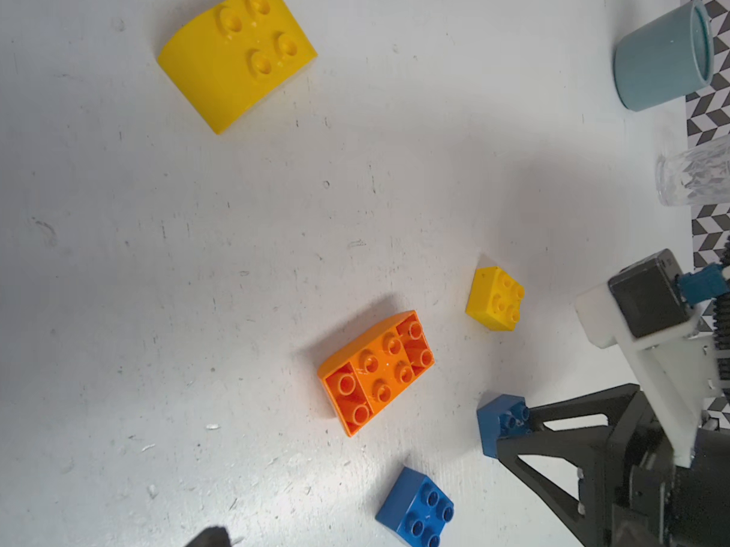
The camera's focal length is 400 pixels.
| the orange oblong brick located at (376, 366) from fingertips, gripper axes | left 1.0 cm; down 3.2 cm; forward 10.7 cm |
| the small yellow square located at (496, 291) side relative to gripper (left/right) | right |
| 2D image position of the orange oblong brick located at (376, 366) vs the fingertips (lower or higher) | higher |
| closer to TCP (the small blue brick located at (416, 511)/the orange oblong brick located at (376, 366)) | the orange oblong brick |
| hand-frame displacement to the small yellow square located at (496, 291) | right 6.7 cm; down 2.7 cm; forward 18.1 cm |
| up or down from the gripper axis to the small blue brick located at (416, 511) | down |
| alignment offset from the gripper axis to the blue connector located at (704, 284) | right 13.8 cm; up 1.4 cm |
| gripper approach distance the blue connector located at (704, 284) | 10.3 cm |
